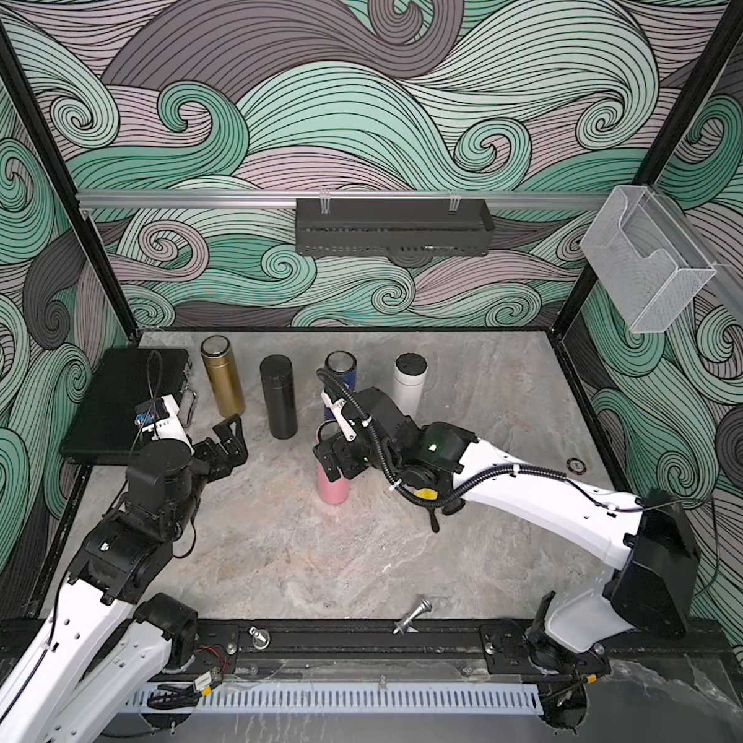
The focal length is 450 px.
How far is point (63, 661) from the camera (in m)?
0.430
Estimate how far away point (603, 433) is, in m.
1.082
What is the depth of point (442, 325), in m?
1.277
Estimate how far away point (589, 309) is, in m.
1.148
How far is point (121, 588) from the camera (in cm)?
46.3
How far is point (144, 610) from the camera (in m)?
0.656
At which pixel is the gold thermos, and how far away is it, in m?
(218, 355), 0.894 m
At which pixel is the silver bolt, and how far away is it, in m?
(407, 626), 0.771 m
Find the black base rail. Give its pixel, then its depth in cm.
(220, 649), 74.3 cm
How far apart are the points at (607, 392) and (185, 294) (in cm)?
108.3
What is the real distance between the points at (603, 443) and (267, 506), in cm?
79.7
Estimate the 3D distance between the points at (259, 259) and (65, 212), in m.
0.427
